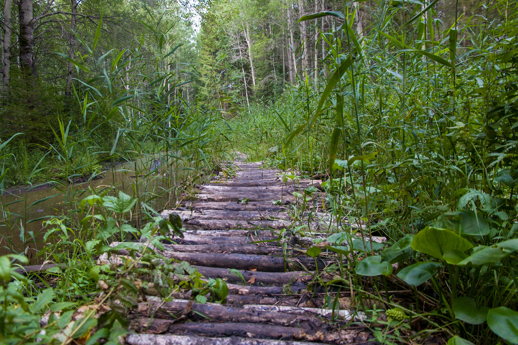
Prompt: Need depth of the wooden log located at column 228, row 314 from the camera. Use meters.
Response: 1.29 m

